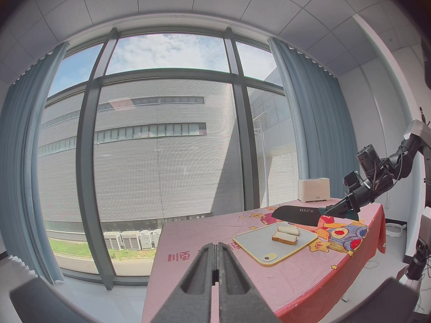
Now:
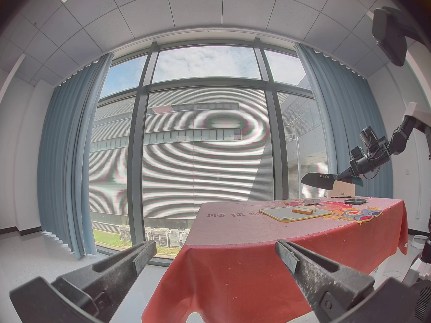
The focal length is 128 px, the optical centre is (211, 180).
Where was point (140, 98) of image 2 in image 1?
[90, 92]
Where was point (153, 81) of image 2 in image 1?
[107, 72]
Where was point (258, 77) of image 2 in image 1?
[226, 70]
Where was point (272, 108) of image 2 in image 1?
[240, 103]
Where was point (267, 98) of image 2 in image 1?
[235, 92]
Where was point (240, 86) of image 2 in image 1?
[206, 78]
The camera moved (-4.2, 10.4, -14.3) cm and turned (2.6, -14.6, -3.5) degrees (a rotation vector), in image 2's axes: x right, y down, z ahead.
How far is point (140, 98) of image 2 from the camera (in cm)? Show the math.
Same point in image 1: (90, 92)
Lens distortion: too large to triangulate
Depth ≈ 113.1 cm
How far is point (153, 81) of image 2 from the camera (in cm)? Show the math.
Same point in image 1: (107, 72)
Lens distortion: too large to triangulate
Depth ≈ 126.8 cm
